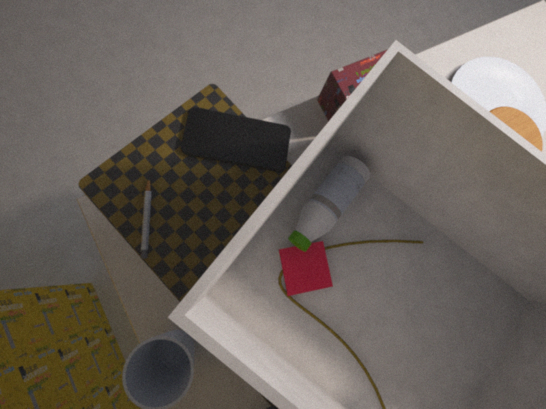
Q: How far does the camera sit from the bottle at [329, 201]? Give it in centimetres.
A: 43.5 centimeters
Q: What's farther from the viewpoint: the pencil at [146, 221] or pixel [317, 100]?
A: pixel [317, 100]
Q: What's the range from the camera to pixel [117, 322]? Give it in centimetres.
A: 117.4 centimeters
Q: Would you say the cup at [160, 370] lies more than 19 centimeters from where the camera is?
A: yes
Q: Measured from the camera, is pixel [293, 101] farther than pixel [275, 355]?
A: yes
